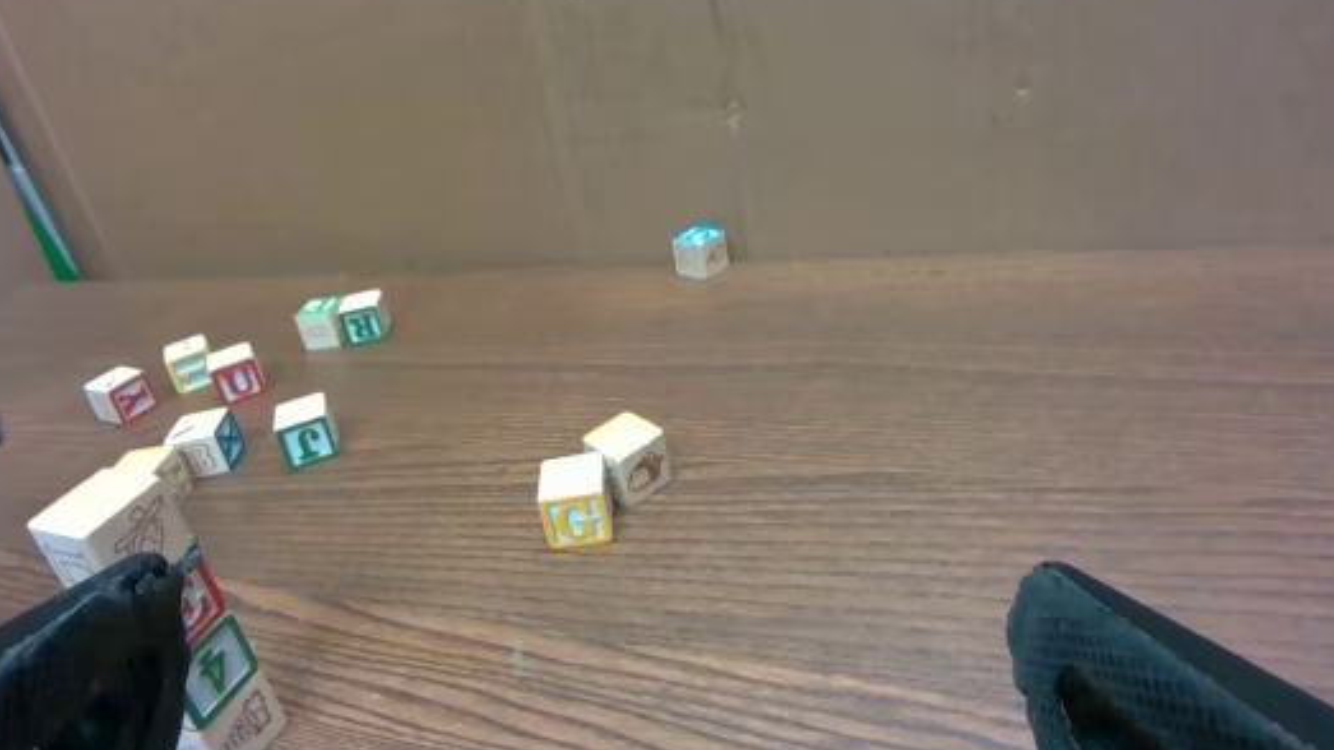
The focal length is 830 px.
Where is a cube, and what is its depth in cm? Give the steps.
Location: (577, 514)
Endpoints: (568, 457), (580, 546)
Size in pixels = √((580 − 568)² + (546 − 457)²) = 90 px
Actual size ≈ 4.1 cm
Distance from the camera = focal length × actual size / size in pixels = 830 × 4.1 / 90 = 37.8 cm
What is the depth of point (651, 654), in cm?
32.2
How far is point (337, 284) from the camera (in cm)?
77.2
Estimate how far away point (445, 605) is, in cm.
36.6
